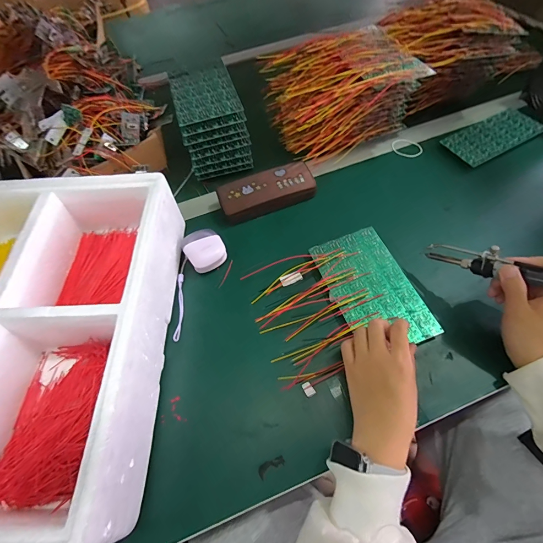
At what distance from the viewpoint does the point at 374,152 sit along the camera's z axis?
56.5 centimetres

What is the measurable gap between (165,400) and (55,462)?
4.49 inches

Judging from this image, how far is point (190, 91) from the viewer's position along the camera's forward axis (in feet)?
1.728

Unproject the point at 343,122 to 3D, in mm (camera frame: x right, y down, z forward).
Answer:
(113, -234, 492)

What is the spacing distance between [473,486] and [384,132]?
1.850ft

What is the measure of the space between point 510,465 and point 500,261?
276 mm

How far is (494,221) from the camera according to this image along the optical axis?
19.63 inches

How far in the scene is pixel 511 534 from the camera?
370mm

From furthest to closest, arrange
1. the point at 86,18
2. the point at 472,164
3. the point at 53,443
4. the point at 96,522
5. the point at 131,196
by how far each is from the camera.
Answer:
the point at 86,18 → the point at 472,164 → the point at 131,196 → the point at 53,443 → the point at 96,522

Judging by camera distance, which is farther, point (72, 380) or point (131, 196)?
point (131, 196)

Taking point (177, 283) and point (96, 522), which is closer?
point (96, 522)

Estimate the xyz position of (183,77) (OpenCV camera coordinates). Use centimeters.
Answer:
(-15.5, -33.9, 54.9)

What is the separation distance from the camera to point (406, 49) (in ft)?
1.606

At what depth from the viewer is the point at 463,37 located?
48.7 cm

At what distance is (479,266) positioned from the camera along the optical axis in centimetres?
35.7

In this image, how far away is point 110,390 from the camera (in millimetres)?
279

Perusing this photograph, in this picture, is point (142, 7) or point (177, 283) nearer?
point (177, 283)

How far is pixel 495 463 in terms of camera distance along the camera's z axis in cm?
41.7

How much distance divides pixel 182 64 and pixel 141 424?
926mm

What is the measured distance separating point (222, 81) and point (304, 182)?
8.98 inches

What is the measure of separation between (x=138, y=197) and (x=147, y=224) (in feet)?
0.283

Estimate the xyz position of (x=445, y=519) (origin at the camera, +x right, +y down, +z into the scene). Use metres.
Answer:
(0.234, 0.334, 0.422)

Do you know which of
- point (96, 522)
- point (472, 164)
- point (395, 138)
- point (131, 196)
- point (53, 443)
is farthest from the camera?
point (395, 138)
